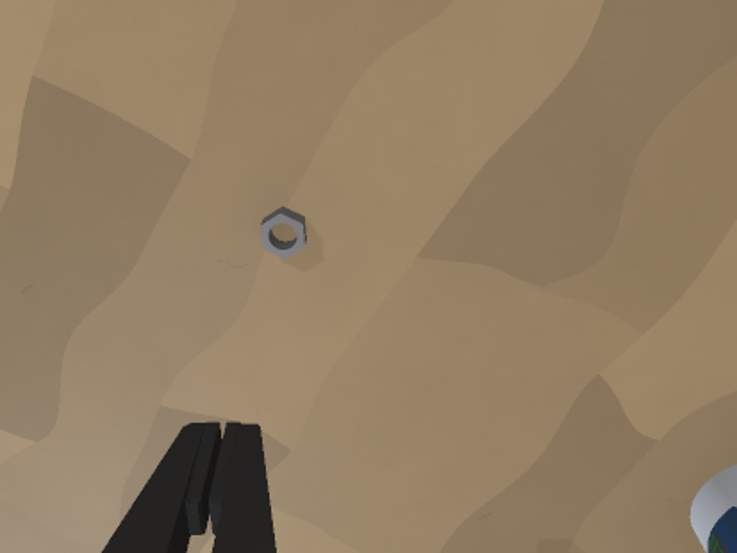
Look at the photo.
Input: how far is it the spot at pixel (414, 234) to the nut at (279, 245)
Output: About 4.2cm.
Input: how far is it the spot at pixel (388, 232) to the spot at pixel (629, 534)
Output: About 15.5cm.
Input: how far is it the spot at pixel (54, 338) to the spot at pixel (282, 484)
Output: About 9.8cm.
